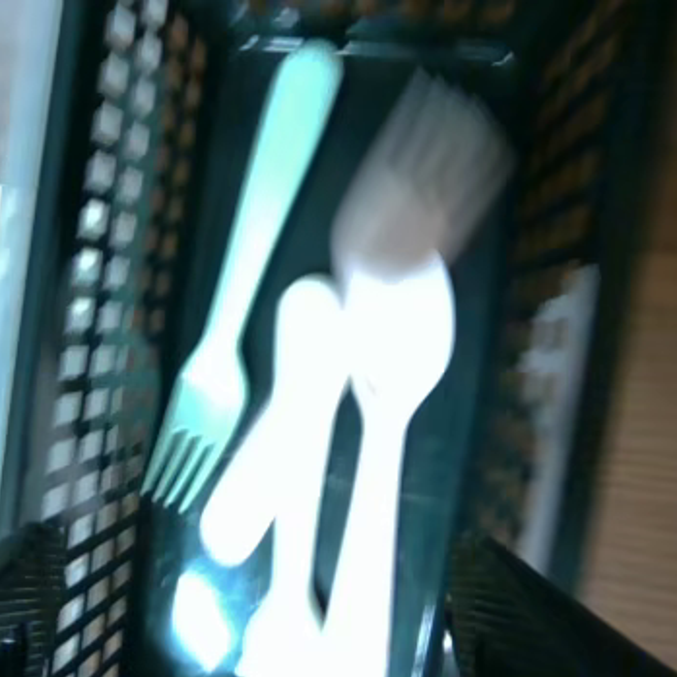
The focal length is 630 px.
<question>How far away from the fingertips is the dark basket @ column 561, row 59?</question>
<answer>My estimate: 159 millimeters.</answer>
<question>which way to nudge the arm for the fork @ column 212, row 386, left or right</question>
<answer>Easy: left.</answer>
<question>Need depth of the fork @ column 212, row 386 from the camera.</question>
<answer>Its depth is about 212 millimeters.</answer>
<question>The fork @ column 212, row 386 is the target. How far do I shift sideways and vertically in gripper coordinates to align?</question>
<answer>Shift 14 millimeters to the left and 29 millimeters down.</answer>
